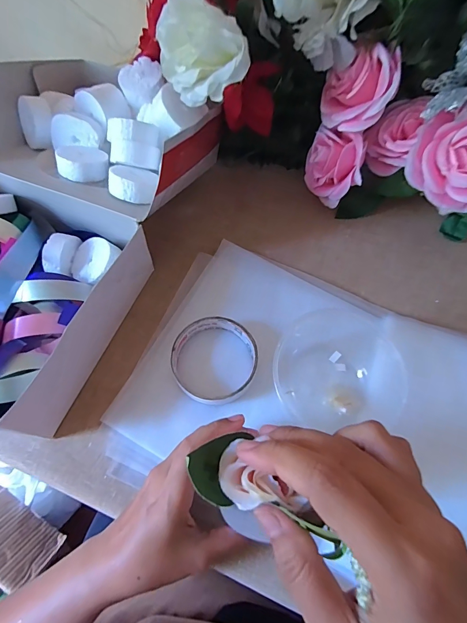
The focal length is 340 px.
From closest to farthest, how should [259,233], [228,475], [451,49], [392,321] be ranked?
1. [228,475]
2. [451,49]
3. [392,321]
4. [259,233]

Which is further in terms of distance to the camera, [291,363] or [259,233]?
[259,233]

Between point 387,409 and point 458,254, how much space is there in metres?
0.229

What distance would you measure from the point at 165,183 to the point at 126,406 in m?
0.208

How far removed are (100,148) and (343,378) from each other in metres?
0.359

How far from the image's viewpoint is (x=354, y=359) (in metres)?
0.343

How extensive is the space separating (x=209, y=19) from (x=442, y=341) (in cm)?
35.8

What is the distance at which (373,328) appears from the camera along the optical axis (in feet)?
1.167

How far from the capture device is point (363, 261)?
1.317 feet

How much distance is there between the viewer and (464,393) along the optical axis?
0.333 meters

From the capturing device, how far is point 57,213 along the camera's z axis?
1.211 ft

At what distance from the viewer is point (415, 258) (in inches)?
16.15

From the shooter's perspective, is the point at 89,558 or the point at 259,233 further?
the point at 259,233

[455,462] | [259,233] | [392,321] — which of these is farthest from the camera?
[259,233]

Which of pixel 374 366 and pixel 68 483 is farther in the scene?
pixel 374 366

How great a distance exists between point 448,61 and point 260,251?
23.3 cm

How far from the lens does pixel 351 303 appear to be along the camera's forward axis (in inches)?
14.66

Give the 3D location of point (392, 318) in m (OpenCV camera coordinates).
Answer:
(0.169, 0.008, 0.363)

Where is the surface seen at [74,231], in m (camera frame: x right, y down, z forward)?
(-0.176, -0.089, 0.377)

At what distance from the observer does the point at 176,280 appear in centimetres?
37.4

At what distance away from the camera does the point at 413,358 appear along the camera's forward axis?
0.344m

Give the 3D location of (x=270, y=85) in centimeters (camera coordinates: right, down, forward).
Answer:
(4.2, -25.6, 38.6)

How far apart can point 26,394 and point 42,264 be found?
0.471 ft
